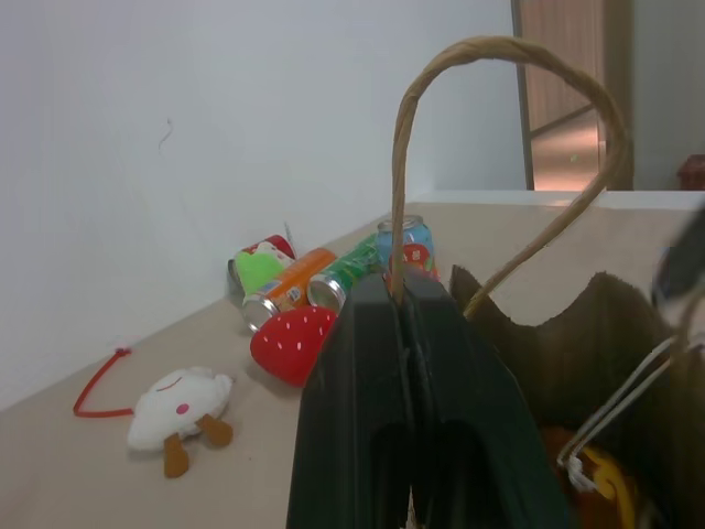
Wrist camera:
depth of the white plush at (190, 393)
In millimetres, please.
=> That's 366 millimetres.
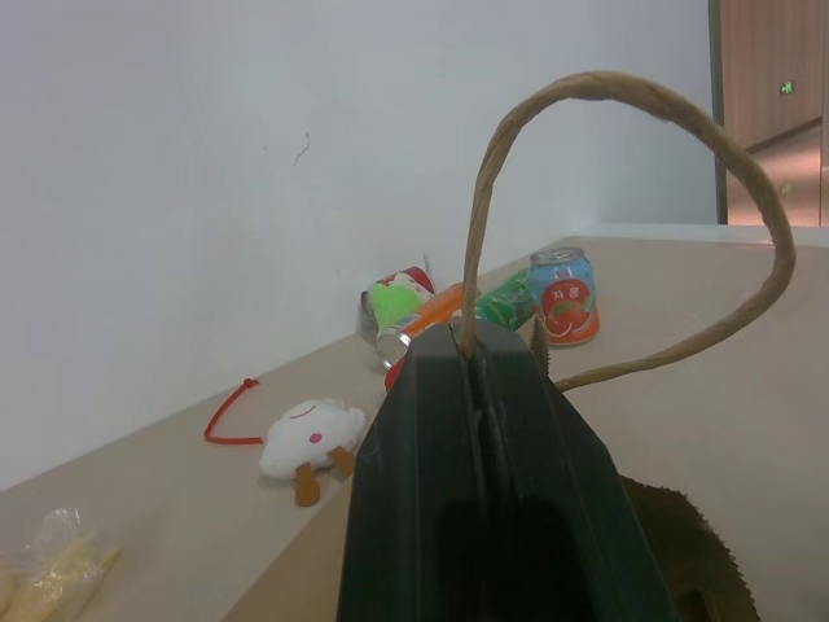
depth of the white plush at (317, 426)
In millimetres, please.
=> That's 413 millimetres.
